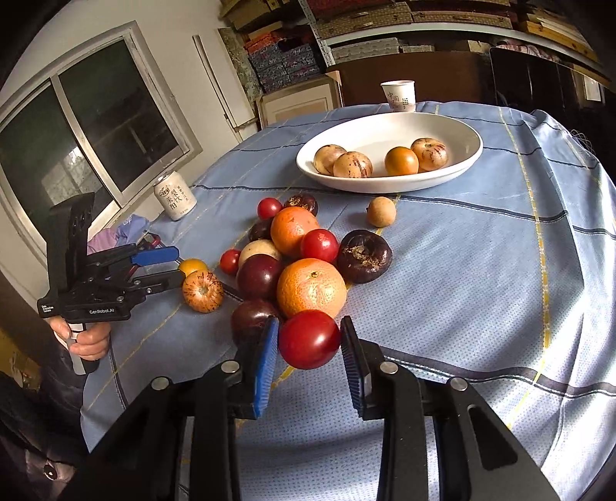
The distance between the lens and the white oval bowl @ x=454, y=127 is 26.3 centimetres.
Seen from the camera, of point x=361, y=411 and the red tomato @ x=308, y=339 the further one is the red tomato @ x=308, y=339.
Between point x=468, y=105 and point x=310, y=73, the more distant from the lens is point x=310, y=73.
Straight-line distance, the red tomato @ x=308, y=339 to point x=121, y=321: 31.4 centimetres.
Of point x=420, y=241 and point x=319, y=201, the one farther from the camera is point x=319, y=201.
